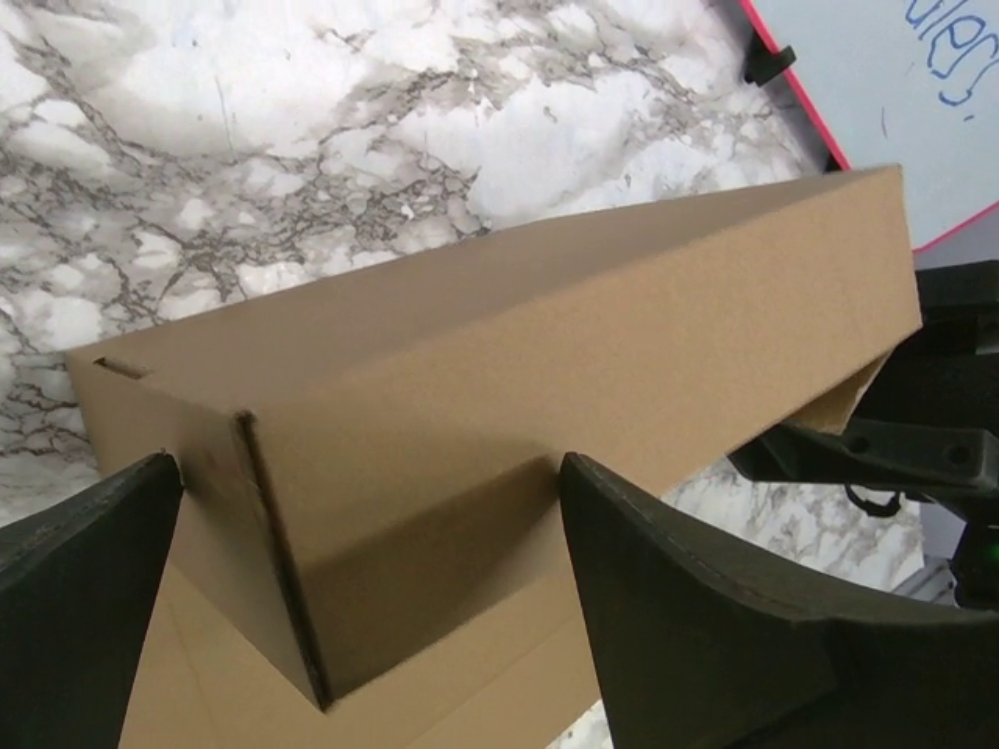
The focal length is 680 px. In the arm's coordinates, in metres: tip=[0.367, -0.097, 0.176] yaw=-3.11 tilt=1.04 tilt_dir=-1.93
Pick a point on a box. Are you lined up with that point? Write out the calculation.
Box: pixel (367, 404)
Spot straight below the gripper: (367, 467)
Gap right in the picture ≈ -0.012 m
Gap up in the picture ≈ 0.013 m
Picture right, in the arm's axes = (cos(yaw), sin(yaw)) = (cos(-3.11), sin(-3.11)) = (-1.000, -0.032)
Picture up, in the arm's axes = (-sin(yaw), cos(yaw)) = (0.032, -1.000)
Move = gap right × picture right + gap up × picture up = -0.012 × (-1.000, -0.032) + 0.013 × (0.032, -1.000) = (0.012, -0.013) m
New position = tip + move = (0.367, -0.097) + (0.012, -0.013) = (0.379, -0.110) m
Distance to move = √(0.012² + (-0.013)²) = 0.018 m
Lined up (within 0.02 m)? 0.018 < 0.02, so yes
